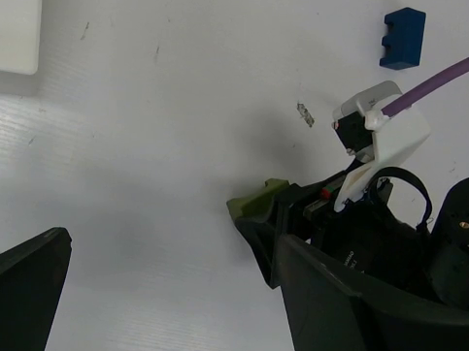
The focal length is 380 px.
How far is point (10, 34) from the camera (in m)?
0.297
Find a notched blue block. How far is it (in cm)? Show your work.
Location: (402, 38)
Endpoints: (398, 70), (406, 8)
Size in pixels = sqrt((406 - 398)^2 + (70 - 8)^2) = 63 px
Physical size ≈ 6.6 cm
Depth = focal length * physical size / size in pixels = 380 * 6.6 / 63 = 39.8 cm
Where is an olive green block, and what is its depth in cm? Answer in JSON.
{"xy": [256, 203], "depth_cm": 37.2}
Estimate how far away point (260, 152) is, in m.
0.397
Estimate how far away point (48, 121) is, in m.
0.317
